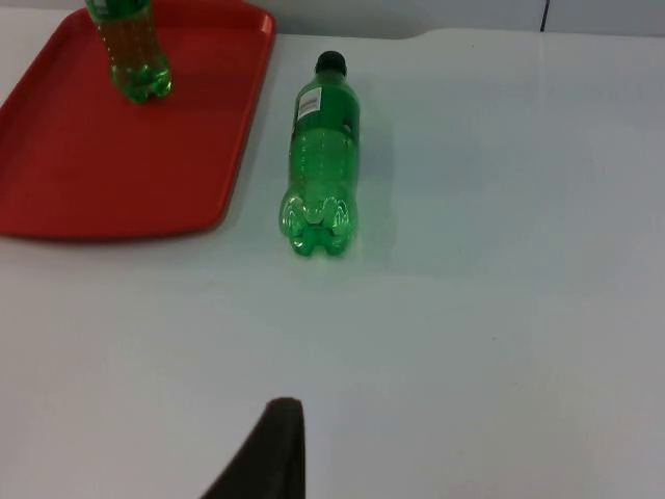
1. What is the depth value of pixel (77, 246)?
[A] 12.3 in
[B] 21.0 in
B
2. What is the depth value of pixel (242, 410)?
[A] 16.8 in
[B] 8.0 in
A
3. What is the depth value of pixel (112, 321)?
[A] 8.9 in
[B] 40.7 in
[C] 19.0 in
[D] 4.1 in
C
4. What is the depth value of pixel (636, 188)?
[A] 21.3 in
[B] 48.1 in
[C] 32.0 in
A
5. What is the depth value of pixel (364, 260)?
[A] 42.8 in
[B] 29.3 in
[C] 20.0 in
C
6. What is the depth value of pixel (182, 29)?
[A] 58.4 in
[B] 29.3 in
B
